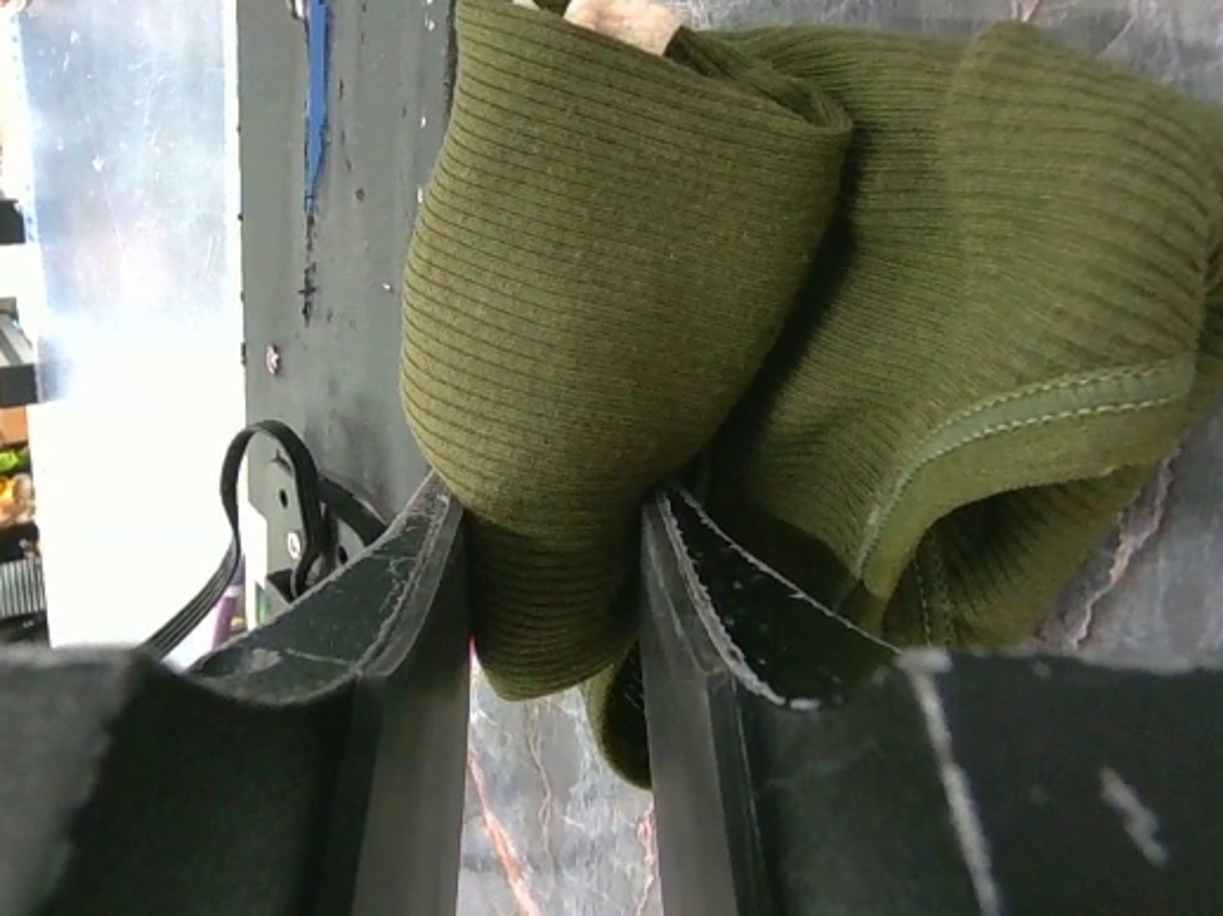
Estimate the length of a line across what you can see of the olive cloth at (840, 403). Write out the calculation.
Physical span: about 8.6 cm
Endpoints: (401, 370), (1180, 430)
Span in the image = sqrt((1180 - 401)^2 + (430 - 370)^2) = 781 px
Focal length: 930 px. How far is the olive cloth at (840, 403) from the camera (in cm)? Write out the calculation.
Depth = focal length * physical span / span in the image = 930 * 8.6 / 781 = 10.2 cm
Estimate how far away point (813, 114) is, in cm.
10.5
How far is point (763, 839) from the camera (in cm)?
5.8
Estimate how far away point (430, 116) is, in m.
0.20
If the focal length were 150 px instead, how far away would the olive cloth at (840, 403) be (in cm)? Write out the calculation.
Depth = focal length * physical span / span in the image = 150 * 8.6 / 781 = 1.7 cm
